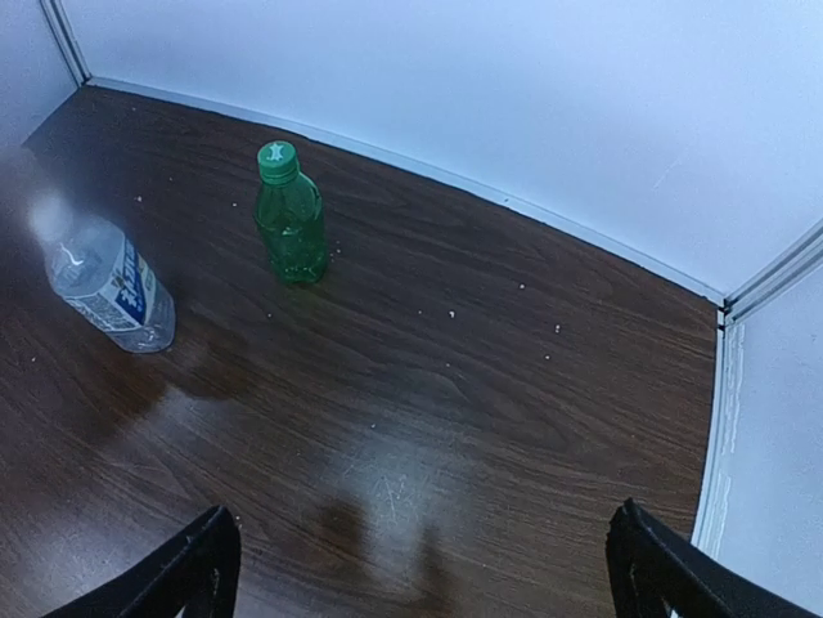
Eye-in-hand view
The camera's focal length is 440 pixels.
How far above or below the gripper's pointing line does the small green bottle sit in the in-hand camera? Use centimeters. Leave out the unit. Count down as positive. -3.0
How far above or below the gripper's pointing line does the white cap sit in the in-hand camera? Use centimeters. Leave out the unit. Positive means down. -5.6
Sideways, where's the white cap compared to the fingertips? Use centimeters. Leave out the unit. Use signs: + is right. -25.0
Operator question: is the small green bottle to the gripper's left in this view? yes
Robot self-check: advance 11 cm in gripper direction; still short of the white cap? yes
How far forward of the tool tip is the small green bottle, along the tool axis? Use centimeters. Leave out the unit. 27.1
